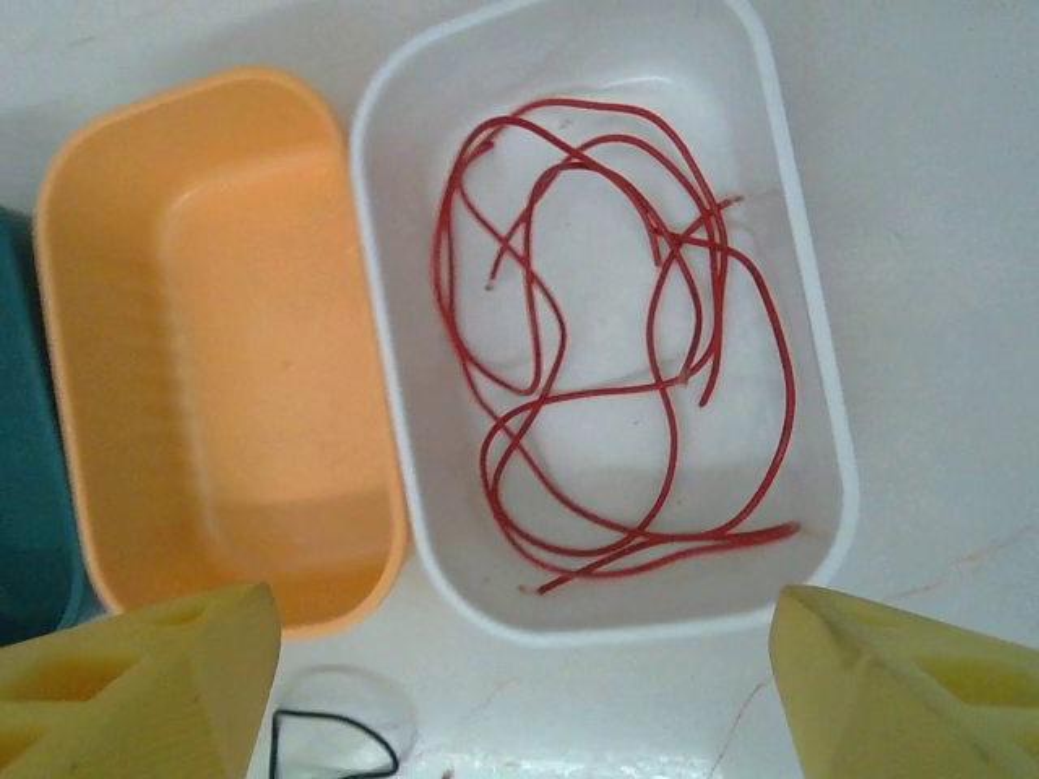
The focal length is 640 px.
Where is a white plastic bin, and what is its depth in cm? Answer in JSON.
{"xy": [690, 60], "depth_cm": 26.5}
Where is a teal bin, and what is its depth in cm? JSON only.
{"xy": [41, 560], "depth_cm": 37.8}
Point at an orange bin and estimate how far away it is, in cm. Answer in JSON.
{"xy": [211, 328], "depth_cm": 34.6}
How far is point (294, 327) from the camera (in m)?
0.334
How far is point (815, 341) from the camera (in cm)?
21.7
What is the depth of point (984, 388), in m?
0.259
